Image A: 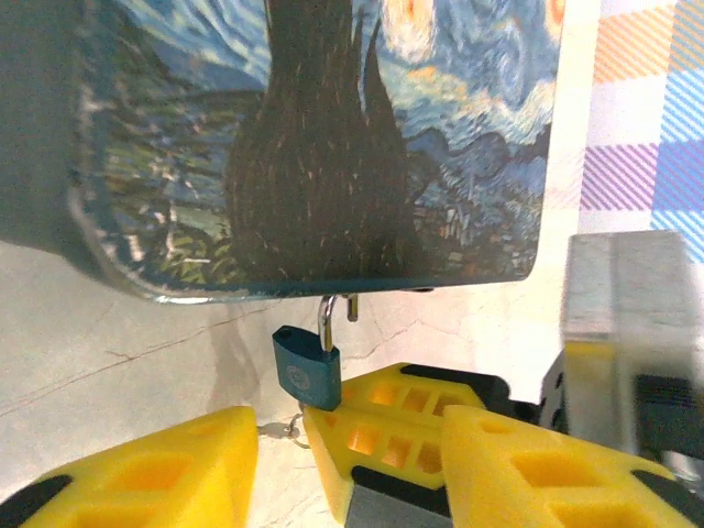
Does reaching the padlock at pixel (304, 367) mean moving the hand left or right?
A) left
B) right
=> A)
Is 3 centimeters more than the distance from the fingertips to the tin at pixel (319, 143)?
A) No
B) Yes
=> A)
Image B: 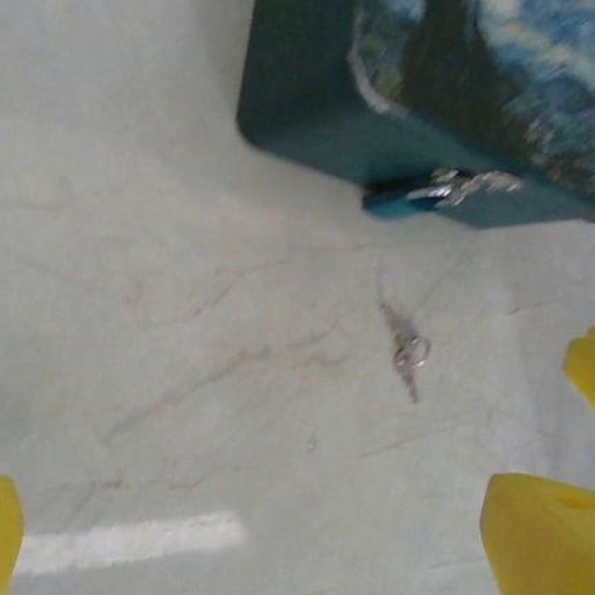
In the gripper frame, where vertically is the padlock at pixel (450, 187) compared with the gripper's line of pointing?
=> 1.4 centimeters up
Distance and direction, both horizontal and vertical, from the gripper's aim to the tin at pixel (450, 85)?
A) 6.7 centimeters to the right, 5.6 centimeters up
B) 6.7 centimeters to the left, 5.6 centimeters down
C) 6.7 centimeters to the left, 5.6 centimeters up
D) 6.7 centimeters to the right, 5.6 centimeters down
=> A)
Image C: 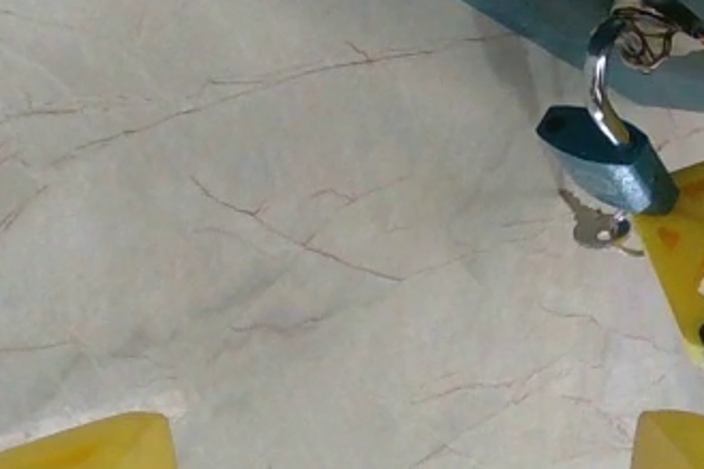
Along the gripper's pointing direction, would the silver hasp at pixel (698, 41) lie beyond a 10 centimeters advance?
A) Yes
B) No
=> B)
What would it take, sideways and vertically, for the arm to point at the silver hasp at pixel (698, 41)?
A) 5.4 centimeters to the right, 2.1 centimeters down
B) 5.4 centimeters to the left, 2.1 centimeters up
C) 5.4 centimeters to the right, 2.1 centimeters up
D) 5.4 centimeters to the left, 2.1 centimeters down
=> C)
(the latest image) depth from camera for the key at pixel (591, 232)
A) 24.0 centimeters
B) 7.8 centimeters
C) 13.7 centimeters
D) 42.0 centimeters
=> A)
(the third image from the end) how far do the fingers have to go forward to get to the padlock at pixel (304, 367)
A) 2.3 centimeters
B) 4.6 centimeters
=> B)
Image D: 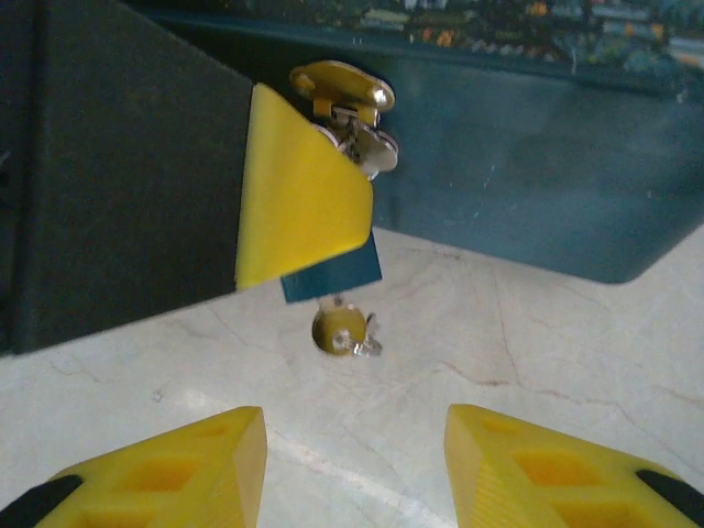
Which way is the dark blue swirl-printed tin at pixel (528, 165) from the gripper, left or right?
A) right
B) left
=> A)
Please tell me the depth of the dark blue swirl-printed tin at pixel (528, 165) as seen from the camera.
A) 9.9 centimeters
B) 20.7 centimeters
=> A)
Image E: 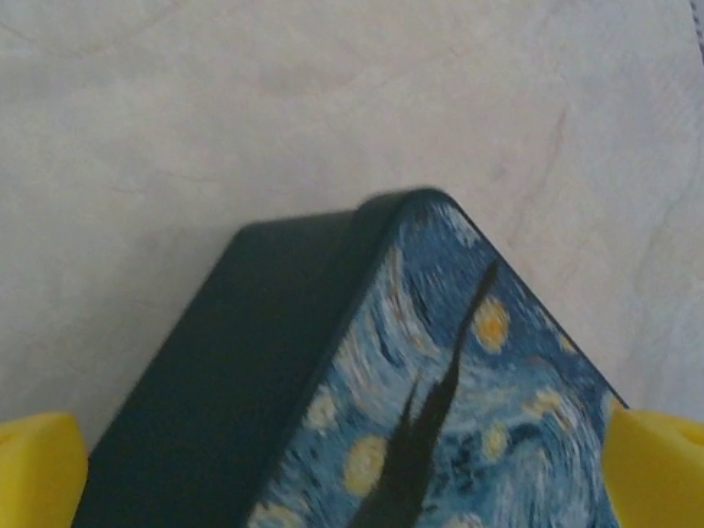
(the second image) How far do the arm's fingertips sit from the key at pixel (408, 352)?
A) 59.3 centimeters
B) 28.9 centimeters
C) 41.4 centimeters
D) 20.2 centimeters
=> D)
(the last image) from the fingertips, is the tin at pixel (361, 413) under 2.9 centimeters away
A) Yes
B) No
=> A)
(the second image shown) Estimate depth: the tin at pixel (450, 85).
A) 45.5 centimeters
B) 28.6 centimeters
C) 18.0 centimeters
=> C)
